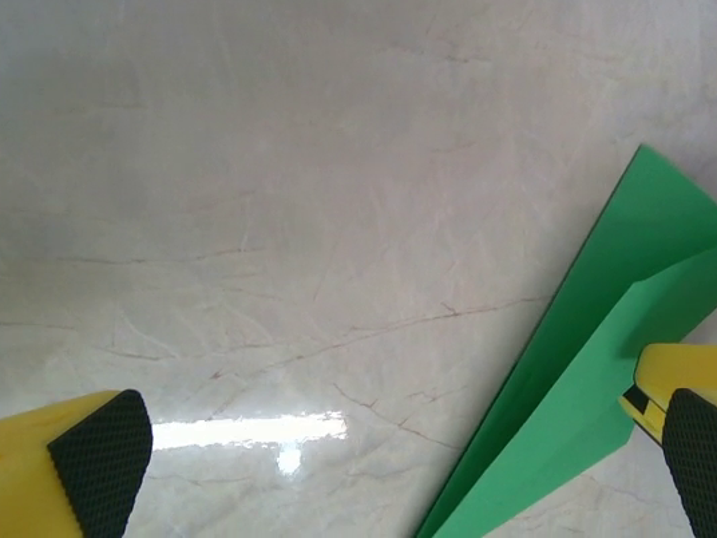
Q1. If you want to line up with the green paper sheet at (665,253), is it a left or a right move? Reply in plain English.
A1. I'm going with right.

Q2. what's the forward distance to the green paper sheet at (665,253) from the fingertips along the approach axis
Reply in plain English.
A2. Still 11.5 cm.

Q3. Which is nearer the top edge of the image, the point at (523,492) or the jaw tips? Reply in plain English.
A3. The jaw tips are closer to the top edge than the point at (523,492).

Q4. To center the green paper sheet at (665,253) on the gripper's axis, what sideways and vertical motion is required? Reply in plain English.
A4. Shift 10.6 cm right and 3.3 cm down.

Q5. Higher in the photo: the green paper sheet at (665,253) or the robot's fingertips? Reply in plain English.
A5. The green paper sheet at (665,253) is higher in the photo.

